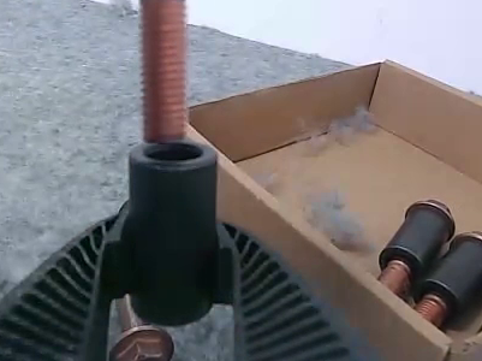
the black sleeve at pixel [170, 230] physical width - 0.020 metres.
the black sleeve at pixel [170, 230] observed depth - 0.109 metres.
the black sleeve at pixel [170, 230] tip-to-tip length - 0.038 metres.
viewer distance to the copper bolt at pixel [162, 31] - 0.105 metres.
